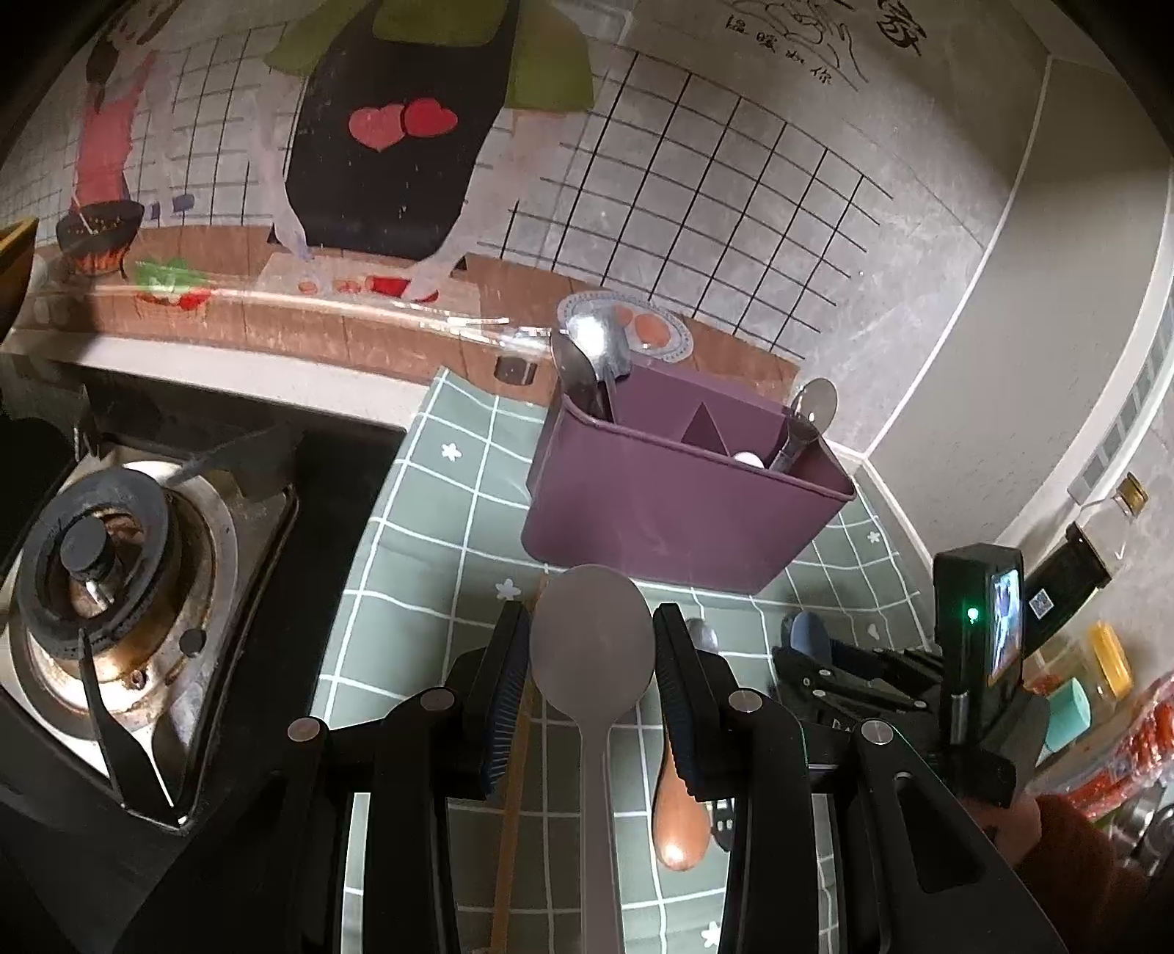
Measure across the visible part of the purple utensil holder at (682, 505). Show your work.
Actual size ≈ 13.7 cm
Edges: (674, 584), (708, 376)
Size in pixels = √((708 - 674)² + (584 - 376)²) = 211 px
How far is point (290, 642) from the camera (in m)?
0.171
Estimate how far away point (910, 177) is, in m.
0.242
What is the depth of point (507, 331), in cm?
34.6
